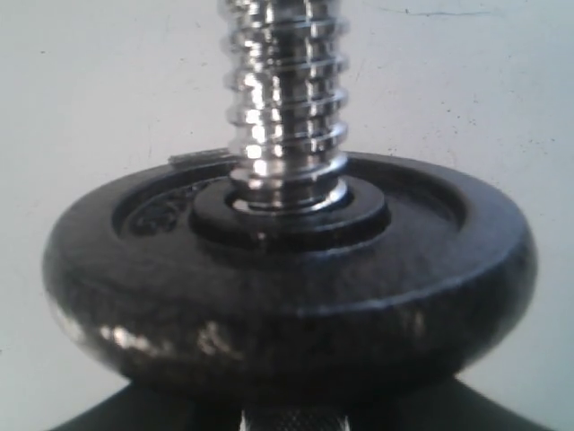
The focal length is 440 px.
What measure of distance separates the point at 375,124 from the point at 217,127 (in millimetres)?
77

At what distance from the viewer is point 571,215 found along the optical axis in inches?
7.44

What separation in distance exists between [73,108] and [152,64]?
4.7 centimetres

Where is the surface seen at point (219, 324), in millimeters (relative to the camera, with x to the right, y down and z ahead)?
(-9, 18, 62)

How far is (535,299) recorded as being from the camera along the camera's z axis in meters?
0.187

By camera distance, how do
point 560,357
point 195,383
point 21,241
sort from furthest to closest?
point 21,241 > point 560,357 > point 195,383

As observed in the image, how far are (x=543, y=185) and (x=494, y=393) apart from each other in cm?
9.0

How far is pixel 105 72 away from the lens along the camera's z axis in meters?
0.232

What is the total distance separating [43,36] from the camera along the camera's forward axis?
0.788ft

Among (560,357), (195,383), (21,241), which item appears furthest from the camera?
(21,241)

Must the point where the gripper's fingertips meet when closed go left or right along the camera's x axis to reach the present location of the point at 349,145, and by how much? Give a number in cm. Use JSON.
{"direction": "right", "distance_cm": 2.9}

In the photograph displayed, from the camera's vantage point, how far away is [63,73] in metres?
0.235

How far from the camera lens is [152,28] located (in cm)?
23.2

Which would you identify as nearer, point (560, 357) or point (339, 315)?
point (339, 315)

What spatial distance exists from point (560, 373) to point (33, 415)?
23.5cm

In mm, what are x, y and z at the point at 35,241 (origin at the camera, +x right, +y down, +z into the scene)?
(-125, 23, 223)

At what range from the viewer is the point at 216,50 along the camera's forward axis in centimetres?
22.4

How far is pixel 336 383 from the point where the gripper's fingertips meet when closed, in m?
0.058

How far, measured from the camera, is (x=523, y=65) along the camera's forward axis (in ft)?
0.653

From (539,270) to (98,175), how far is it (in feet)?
0.684

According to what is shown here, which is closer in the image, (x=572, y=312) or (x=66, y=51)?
(x=572, y=312)

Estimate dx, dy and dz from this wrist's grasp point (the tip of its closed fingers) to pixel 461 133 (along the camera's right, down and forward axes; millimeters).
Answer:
(78, -60, 82)

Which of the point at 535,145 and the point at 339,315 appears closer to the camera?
the point at 339,315

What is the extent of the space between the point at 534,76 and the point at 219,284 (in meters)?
0.189

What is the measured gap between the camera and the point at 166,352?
0.063m

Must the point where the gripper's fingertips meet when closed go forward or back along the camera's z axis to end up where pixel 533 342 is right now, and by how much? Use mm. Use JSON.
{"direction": "forward", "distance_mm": 65}

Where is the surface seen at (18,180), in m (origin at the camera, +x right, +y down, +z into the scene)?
(-0.137, -0.008, 0.229)
